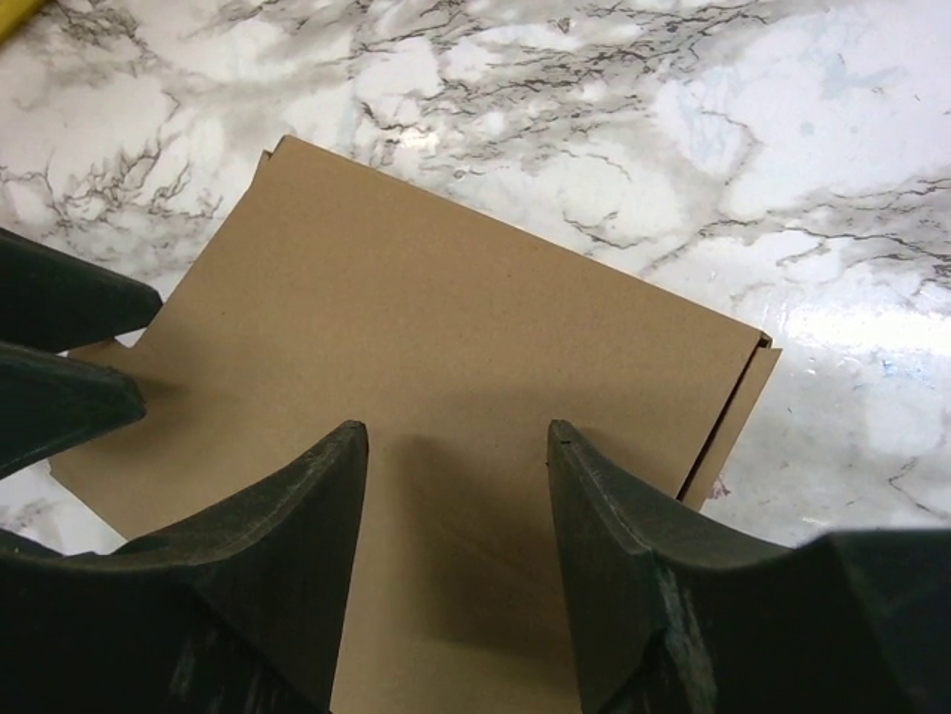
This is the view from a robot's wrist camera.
### Is the gap between the fingertips and the cardboard at column 351, row 296 smaller than 1 inch?
nope

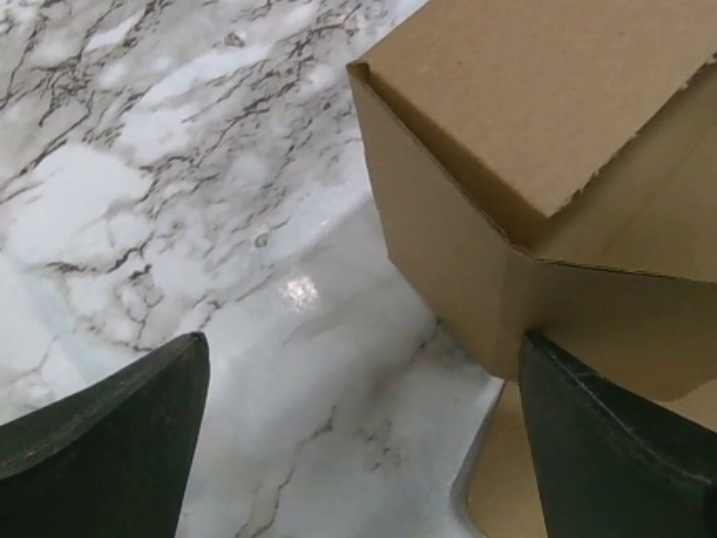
### Is the gap between the fingertips and the carton at column 601, row 203 smaller than 10 inches?
yep

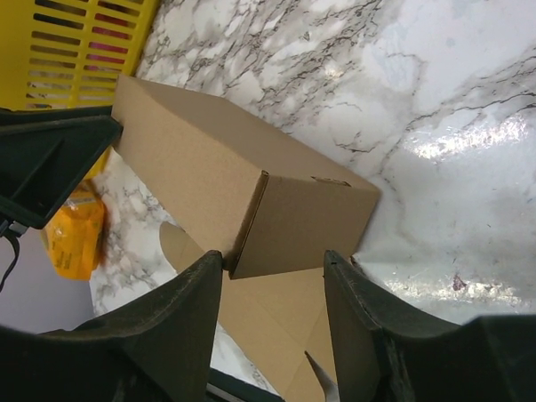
### Is the gap between the fingertips and the yellow basket at column 66, row 47 smaller than 6.9 inches?
nope

